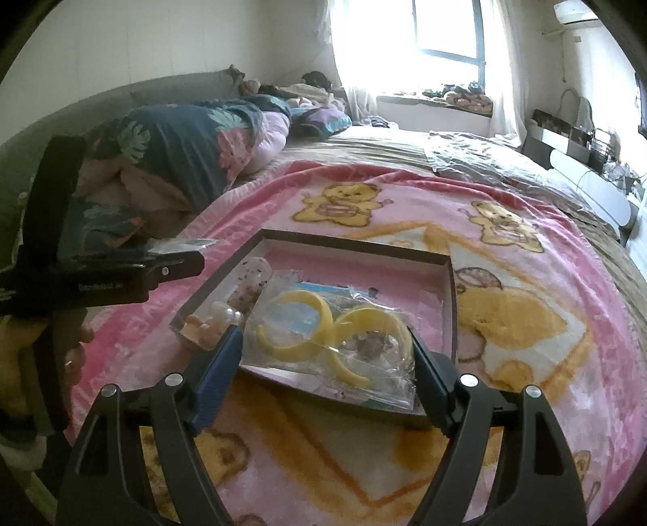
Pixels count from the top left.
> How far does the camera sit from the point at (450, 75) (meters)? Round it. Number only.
1.90
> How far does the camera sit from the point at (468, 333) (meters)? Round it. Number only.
0.26
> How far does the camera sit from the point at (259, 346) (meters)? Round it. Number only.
0.10
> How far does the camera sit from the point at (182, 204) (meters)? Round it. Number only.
0.57
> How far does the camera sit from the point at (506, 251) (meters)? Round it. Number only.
0.37
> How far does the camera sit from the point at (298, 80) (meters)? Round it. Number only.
2.19
